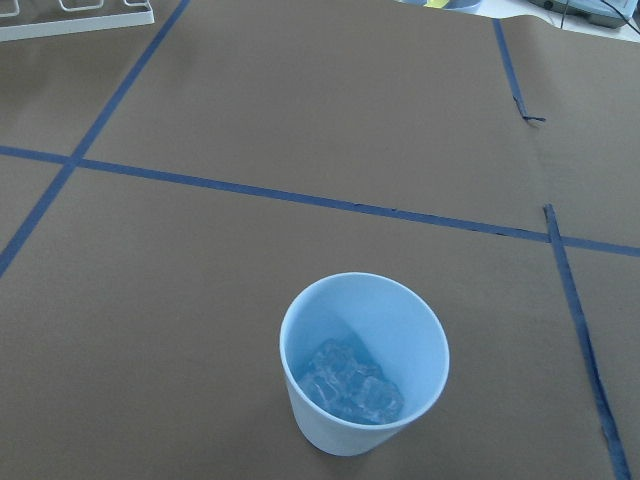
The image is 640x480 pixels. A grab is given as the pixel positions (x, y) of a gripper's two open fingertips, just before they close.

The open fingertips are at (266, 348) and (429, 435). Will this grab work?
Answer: Yes

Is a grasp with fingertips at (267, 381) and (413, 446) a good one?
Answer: Yes

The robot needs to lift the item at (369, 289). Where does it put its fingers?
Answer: [[271, 373], [414, 437]]

